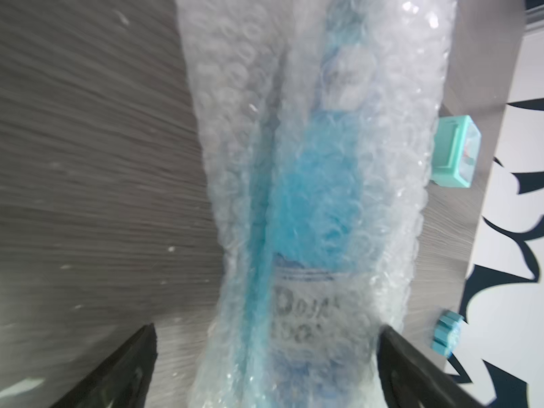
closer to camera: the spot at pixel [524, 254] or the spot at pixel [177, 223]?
spot at pixel [177, 223]
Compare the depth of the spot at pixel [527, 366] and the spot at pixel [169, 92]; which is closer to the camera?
spot at pixel [169, 92]
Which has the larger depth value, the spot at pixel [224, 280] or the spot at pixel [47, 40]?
spot at pixel [224, 280]
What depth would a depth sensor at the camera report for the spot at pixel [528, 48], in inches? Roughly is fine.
18
